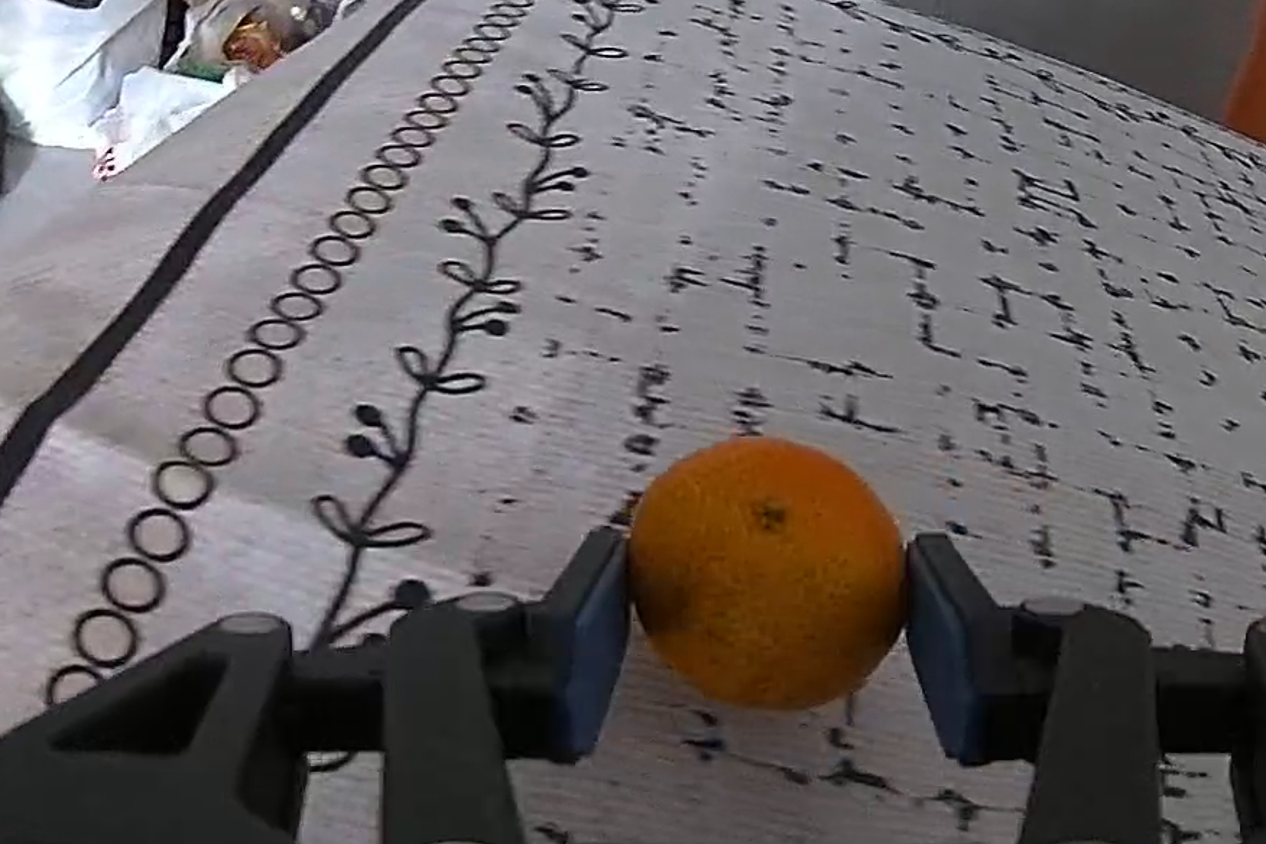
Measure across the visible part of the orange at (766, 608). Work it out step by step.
Physical size ≈ 3.7 cm
Endpoints: (766, 438), (766, 707)
Apparent size = 707 - 438 = 269 px
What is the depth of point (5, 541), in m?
0.138
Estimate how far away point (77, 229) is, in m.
0.203
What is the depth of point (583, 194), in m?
0.275
